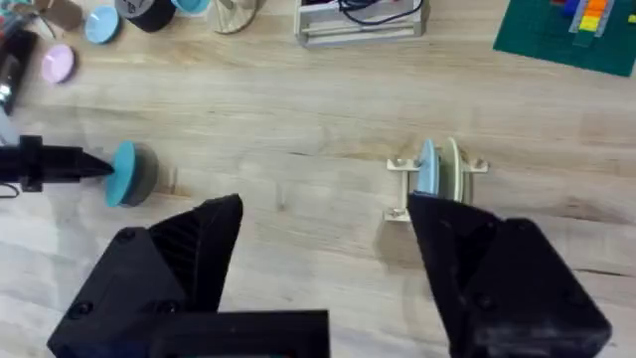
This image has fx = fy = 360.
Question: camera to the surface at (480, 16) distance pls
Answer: 0.507 m.

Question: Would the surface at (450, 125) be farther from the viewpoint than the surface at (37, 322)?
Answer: No.

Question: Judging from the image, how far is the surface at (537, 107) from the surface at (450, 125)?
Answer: 0.107 m.

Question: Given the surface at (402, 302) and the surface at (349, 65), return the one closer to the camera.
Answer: The surface at (402, 302).

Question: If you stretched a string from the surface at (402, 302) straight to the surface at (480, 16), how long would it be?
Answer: 0.407 m.

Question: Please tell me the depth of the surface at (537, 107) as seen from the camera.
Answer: 0.467 m.

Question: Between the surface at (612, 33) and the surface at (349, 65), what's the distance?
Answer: 0.337 m.

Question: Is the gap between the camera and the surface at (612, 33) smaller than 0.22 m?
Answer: No.

